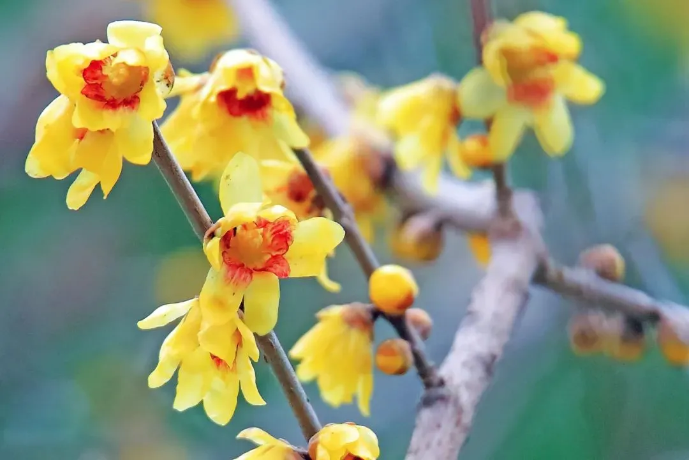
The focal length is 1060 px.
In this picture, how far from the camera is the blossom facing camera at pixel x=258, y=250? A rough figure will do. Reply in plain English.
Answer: It's about 153 mm away.
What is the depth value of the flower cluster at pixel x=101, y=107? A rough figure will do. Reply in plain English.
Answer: I'd say 149 mm.
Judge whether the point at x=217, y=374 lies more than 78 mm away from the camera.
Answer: Yes
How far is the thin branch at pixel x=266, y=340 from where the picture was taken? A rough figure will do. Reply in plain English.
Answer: Roughly 154 mm.
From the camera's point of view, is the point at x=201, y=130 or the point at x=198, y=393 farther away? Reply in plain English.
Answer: The point at x=201, y=130 lies farther out.
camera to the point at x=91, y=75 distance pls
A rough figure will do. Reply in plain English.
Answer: Its depth is about 149 mm.
